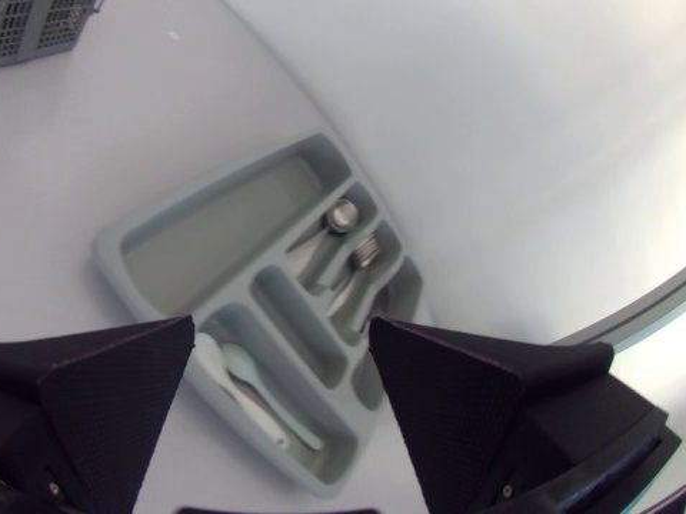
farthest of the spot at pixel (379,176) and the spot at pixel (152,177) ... The spot at pixel (379,176)
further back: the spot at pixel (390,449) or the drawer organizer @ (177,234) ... The spot at pixel (390,449)
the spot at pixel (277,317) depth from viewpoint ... 11 in
